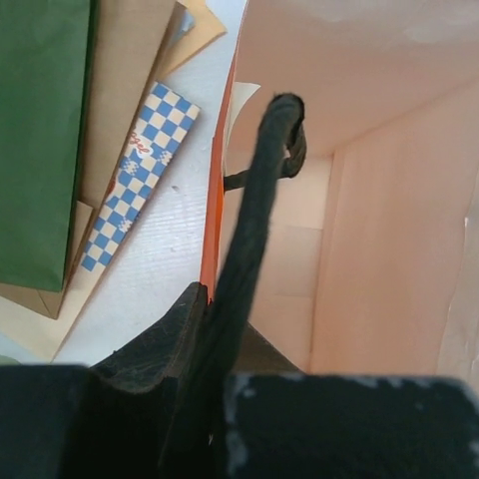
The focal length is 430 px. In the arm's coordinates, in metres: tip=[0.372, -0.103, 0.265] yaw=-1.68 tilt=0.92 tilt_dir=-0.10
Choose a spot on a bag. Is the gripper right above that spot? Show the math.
Bag: at (415, 266)
Going straight down, the gripper lands at: (229, 271)
Gap right in the picture ≈ 0.107 m
Gap up in the picture ≈ 0.009 m
Picture right, in the arm's axes = (cos(yaw), sin(yaw)) = (cos(-1.68), sin(-1.68)) = (-0.109, -0.994)
Picture up, in the arm's axes = (-sin(yaw), cos(yaw)) = (0.994, -0.109)
Move = gap right * picture right + gap up * picture up = 0.107 * (-0.109, -0.994) + 0.009 * (0.994, -0.109) = (-0.003, -0.107) m
Goal = tip + move = (0.372, -0.103) + (-0.003, -0.107) = (0.369, -0.210) m
Distance to move = sqrt((-0.003)^2 + (-0.107)^2) = 0.107 m
Lined up (within 0.02 m)? 0.107 >= 0.02, so no
